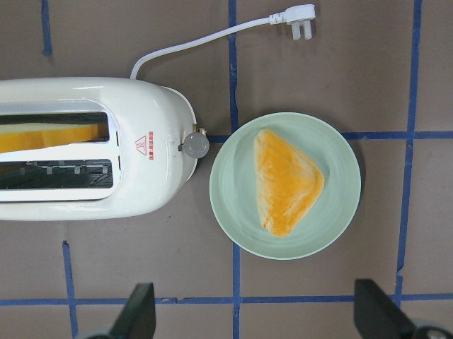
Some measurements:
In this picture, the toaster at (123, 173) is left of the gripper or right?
Left.

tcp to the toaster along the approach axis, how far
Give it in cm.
Approx. 13.9 cm.

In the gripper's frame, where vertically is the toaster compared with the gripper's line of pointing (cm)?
Up 4.3 cm.

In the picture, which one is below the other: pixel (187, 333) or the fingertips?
Pixel (187, 333).

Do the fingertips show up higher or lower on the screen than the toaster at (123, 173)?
Lower.

